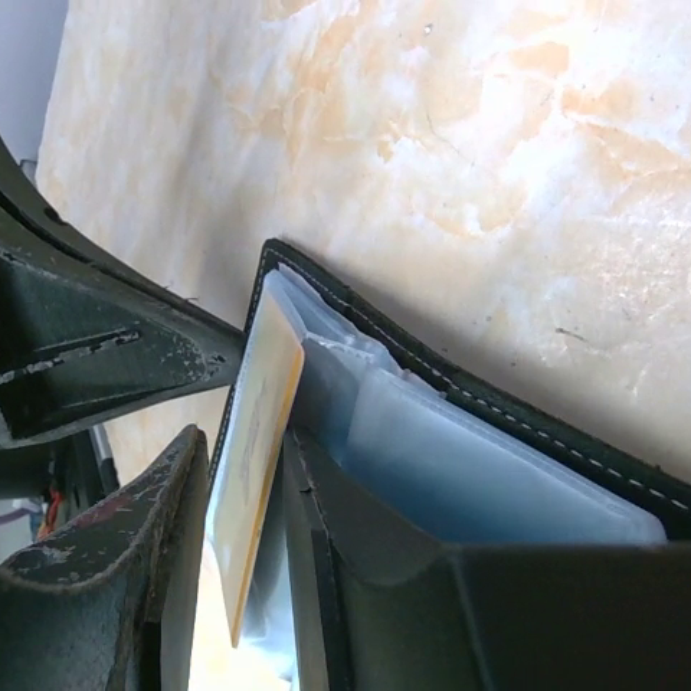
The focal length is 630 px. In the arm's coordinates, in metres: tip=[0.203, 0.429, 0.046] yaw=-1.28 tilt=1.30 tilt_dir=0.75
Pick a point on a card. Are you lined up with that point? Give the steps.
Card: at (264, 389)
Going straight down, the gripper lands at: (263, 435)
Gap right in the picture ≈ -0.005 m
Gap up in the picture ≈ 0.012 m
Picture right, in the arm's axes = (cos(yaw), sin(yaw)) = (cos(-1.28), sin(-1.28)) = (0.287, -0.958)
Picture up, in the arm's axes = (-sin(yaw), cos(yaw)) = (0.958, 0.287)
Move = gap right · picture right + gap up · picture up = -0.005 · (0.287, -0.958) + 0.012 · (0.958, 0.287) = (0.010, 0.008) m
Target = tip + move = (0.203, 0.429) + (0.010, 0.008) = (0.213, 0.437) m
Length of the move = √(0.010² + 0.008²) = 0.013 m
Lined up (within 0.02 m)? 0.013 < 0.02, so yes
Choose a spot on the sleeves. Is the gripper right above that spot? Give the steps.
Sleeves: at (461, 461)
Going straight down, the gripper lands at: (263, 435)
Gap right in the picture ≈ 0.051 m
Gap up in the picture ≈ -0.006 m
Picture right, in the arm's axes = (cos(yaw), sin(yaw)) = (cos(-1.28), sin(-1.28)) = (0.287, -0.958)
Picture up, in the arm's axes = (-sin(yaw), cos(yaw)) = (0.958, 0.287)
Move = gap right · picture right + gap up · picture up = 0.051 · (0.287, -0.958) + (-0.006) · (0.958, 0.287) = (0.009, -0.051) m
Target = tip + move = (0.203, 0.429) + (0.009, -0.051) = (0.212, 0.378) m
Length of the move = √(0.009² + (-0.051)²) = 0.052 m
Lined up (within 0.02 m)? 0.052 ≥ 0.02, so no
